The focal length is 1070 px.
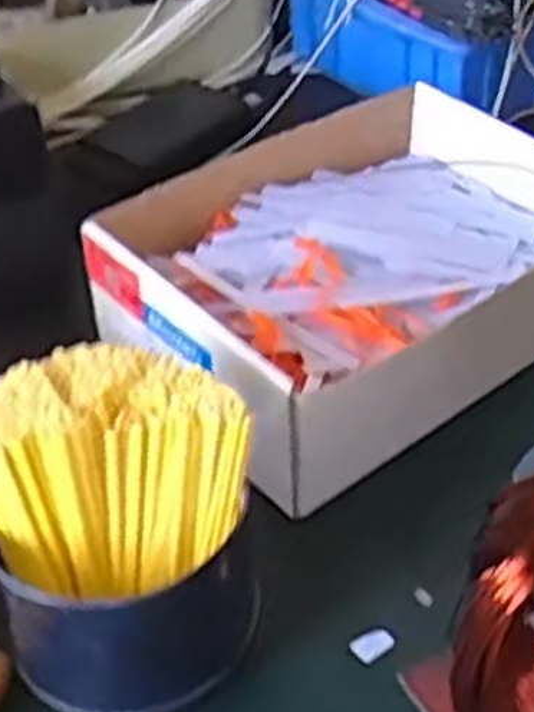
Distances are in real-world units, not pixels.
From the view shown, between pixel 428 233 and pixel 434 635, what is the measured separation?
0.23 meters

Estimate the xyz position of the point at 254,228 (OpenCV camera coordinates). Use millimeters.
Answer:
(-6, -69, 576)

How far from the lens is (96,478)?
406 mm

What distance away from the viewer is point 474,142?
62.2 cm

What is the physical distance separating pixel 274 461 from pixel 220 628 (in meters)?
0.09

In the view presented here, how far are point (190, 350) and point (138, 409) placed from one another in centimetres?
9.0

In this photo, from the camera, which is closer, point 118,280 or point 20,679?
point 20,679

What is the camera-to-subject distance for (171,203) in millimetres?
580

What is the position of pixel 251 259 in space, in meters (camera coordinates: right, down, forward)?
(-0.008, -0.050, 0.549)

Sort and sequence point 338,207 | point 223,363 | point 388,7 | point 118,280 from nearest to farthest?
1. point 223,363
2. point 118,280
3. point 338,207
4. point 388,7

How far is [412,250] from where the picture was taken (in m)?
0.56

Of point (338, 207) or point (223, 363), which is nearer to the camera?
point (223, 363)

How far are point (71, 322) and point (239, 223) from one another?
111mm

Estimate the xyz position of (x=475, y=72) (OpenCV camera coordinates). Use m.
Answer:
(0.139, -0.190, 0.699)

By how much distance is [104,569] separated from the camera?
0.41m

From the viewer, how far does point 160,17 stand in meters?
0.80

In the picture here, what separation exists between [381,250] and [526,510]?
1.029 feet

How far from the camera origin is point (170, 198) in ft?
1.90

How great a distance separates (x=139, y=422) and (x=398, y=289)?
0.18 metres

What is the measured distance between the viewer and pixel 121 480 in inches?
16.07

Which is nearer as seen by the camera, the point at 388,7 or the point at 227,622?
the point at 227,622

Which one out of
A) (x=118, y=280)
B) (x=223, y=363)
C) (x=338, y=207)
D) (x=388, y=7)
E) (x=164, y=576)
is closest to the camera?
(x=164, y=576)

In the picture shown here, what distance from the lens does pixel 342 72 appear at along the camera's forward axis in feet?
2.66
